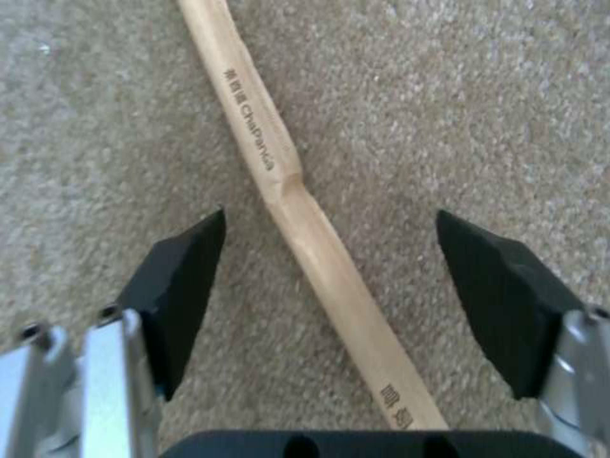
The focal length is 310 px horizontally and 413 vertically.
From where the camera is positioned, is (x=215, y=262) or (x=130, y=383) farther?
(x=215, y=262)

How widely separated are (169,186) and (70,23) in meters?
0.075

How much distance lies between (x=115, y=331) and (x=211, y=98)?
0.089 meters

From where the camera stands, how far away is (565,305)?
3.07 inches

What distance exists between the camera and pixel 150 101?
0.136 m

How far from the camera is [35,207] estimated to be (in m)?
0.130

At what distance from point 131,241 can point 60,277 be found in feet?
0.101

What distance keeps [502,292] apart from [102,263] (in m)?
0.149

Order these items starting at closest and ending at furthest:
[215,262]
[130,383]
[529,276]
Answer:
[130,383] → [529,276] → [215,262]

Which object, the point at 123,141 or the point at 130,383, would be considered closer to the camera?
the point at 130,383

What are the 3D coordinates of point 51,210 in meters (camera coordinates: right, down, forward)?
(-0.109, -0.006, 0.130)

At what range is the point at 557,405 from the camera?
76 mm

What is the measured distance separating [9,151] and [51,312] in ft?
0.188

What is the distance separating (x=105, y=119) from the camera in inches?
5.30

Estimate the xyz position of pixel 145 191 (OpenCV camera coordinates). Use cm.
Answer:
(-6.9, -1.2, 13.1)

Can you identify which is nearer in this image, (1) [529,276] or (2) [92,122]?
(1) [529,276]

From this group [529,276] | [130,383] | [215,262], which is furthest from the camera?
[215,262]

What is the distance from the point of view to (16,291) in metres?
0.125

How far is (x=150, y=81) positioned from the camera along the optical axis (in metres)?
0.137

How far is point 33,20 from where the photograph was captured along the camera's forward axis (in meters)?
0.140

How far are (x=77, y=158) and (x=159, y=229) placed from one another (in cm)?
4.4

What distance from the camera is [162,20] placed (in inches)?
5.51

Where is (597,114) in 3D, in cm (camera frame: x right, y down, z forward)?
(12.5, -3.7, 12.9)
